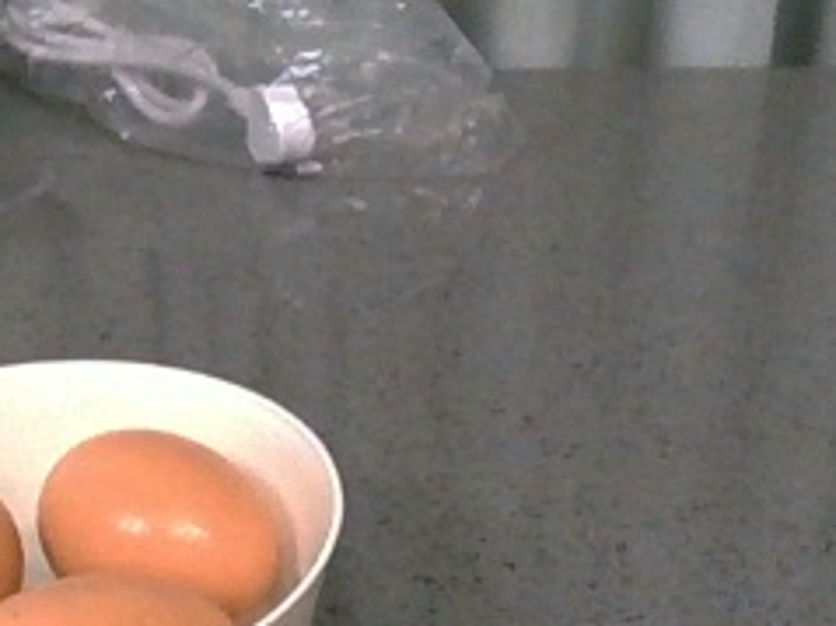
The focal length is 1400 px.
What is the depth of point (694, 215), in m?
0.516
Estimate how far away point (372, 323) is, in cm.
43.8
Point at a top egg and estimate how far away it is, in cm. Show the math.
Location: (141, 501)
Edge pixels: (43, 484), (282, 549)
Size in the image = √((282 − 43)² + (549 − 484)²) = 248 px
Physical size ≈ 5.2 cm
Distance = focal length × physical size / size in the image = 1400 × 5.2 / 248 = 29.4 cm
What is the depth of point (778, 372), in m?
0.407
